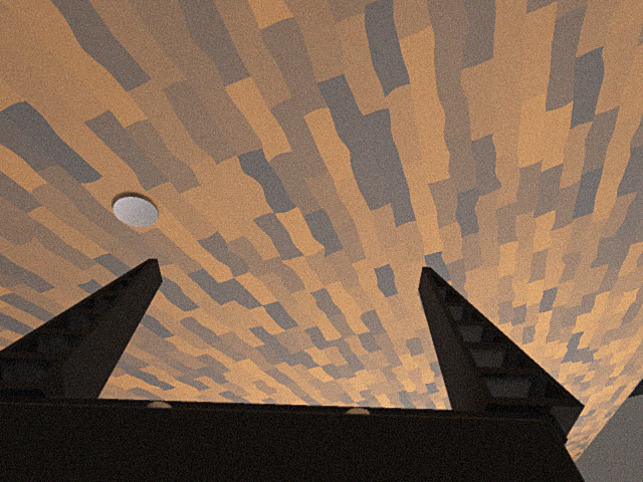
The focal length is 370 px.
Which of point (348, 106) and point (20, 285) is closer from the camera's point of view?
point (348, 106)

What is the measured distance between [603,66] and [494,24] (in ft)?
0.208

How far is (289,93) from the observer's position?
0.163m

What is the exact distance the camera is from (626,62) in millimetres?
173

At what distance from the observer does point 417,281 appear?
283 mm

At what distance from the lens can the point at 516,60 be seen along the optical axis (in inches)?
6.50

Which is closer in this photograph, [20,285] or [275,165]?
[275,165]

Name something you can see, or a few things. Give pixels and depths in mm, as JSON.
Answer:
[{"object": "coin", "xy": [136, 210], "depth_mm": 197}]

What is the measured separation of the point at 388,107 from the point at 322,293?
0.491 feet

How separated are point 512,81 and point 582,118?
5.2 cm

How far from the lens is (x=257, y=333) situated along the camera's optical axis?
0.310 meters

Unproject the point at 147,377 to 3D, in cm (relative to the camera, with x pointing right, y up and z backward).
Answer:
(-16.0, -12.5, -34.1)

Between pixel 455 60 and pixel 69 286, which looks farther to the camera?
pixel 69 286

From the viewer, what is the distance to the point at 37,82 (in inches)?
5.78

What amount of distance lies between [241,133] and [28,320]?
214 mm

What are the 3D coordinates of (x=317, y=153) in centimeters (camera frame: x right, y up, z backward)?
(-0.2, 4.4, -18.7)

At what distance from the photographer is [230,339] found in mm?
311

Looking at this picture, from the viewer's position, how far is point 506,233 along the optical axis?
254mm
